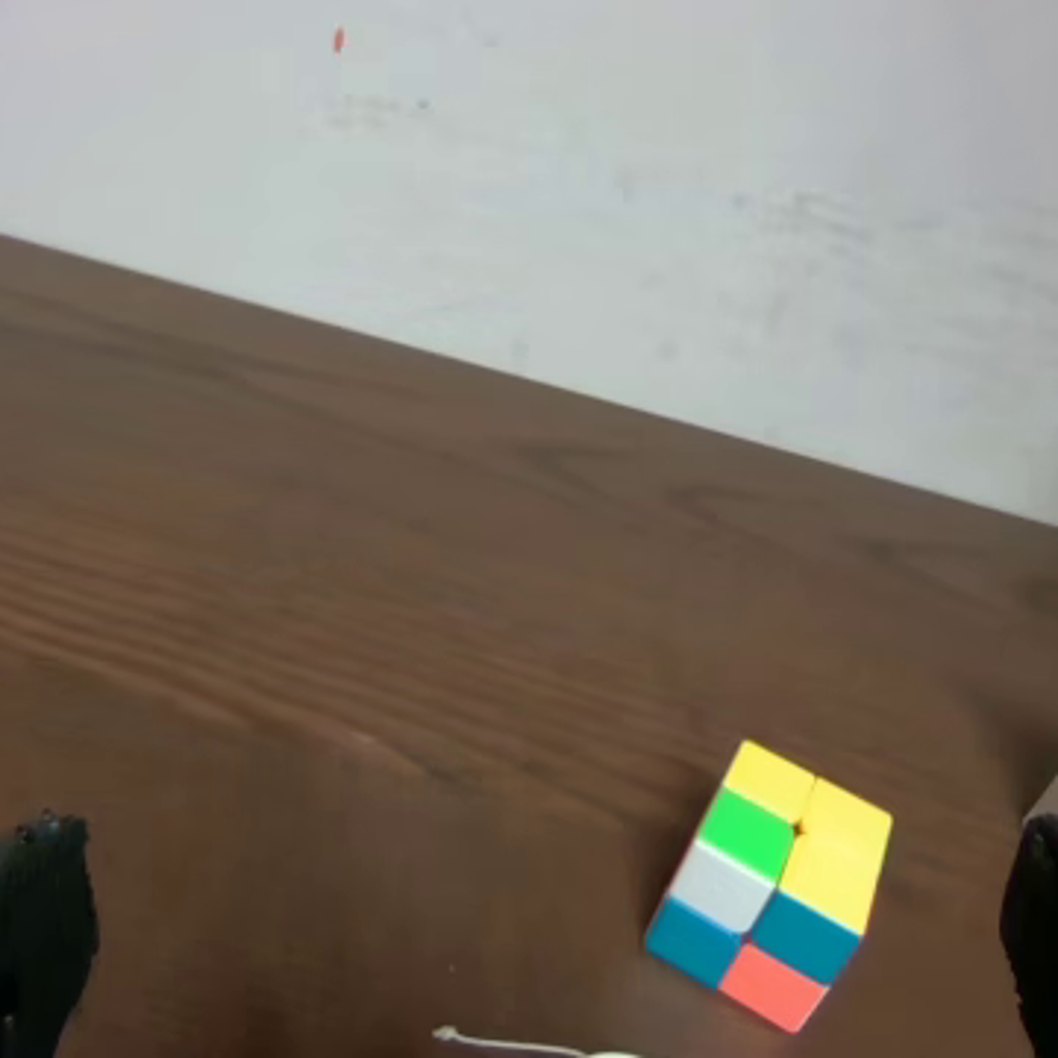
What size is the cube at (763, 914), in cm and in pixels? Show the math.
True span ~ 6.7 cm
Edges: (724, 991), (830, 785)
Span in pixels = sqrt((830 - 724)**2 + (991 - 785)**2) = 232 px
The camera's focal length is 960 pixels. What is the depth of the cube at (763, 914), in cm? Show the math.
Distance = focal length * true span / span in pixels = 960 * 6.7 / 232 = 27.7 cm
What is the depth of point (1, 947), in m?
0.080
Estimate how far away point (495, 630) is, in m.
0.399
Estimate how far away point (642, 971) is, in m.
0.280
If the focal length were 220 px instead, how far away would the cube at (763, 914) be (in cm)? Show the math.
Distance = focal length * true span / span in pixels = 220 * 6.7 / 232 = 6.4 cm
